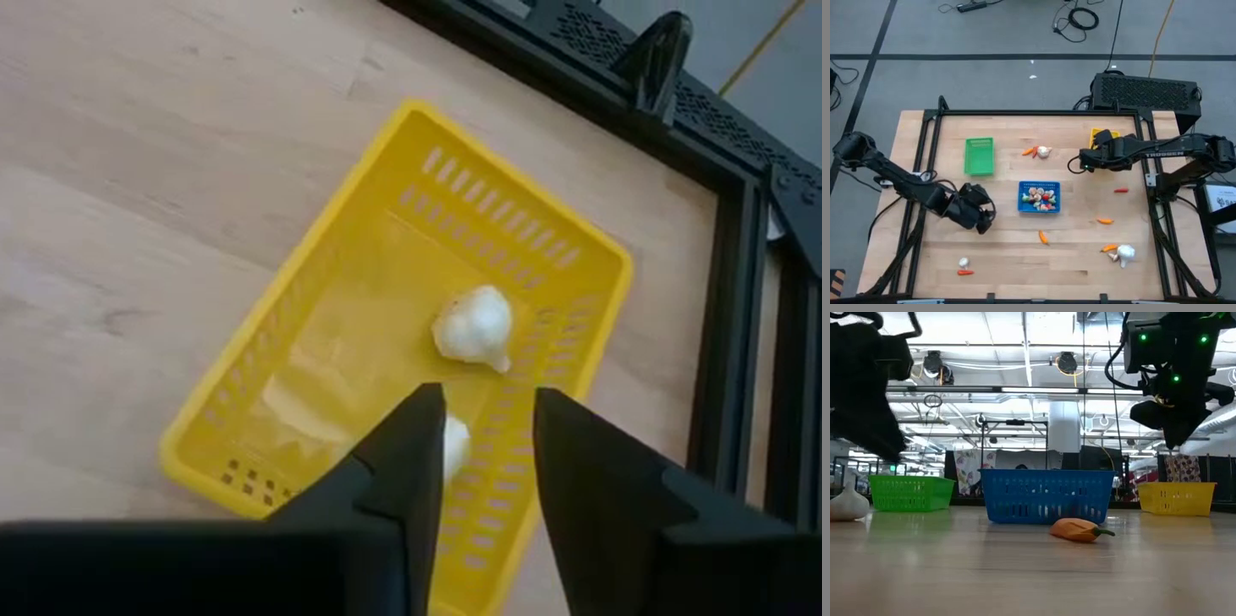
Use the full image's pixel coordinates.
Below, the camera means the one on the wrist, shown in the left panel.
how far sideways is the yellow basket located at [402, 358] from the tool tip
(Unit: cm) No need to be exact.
left by 3 centimeters

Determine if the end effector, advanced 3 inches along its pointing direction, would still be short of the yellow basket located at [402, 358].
yes

